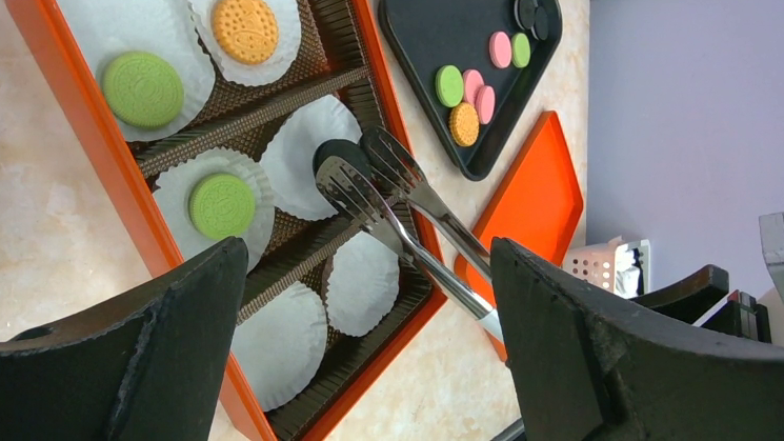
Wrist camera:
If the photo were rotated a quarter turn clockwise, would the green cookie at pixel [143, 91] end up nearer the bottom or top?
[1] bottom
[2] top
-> 2
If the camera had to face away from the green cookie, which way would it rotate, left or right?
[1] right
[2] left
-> 1
